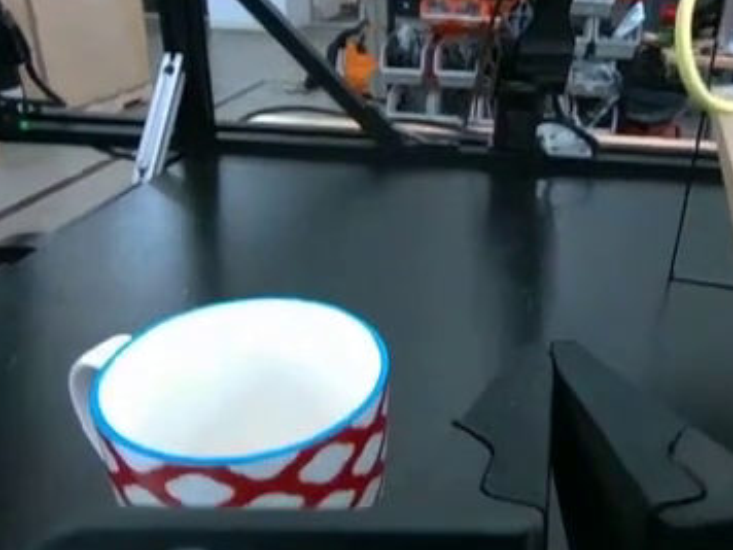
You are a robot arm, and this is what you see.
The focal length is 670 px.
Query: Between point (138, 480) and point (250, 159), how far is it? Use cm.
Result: The distance is about 62.9 centimetres.
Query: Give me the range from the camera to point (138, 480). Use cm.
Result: About 18.2 centimetres.
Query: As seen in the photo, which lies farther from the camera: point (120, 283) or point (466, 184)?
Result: Looks like point (466, 184).
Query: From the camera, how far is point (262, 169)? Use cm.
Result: I'd say 74.0 centimetres.
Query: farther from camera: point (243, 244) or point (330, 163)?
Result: I think point (330, 163).
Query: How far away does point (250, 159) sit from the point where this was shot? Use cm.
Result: 77.9 centimetres from the camera.
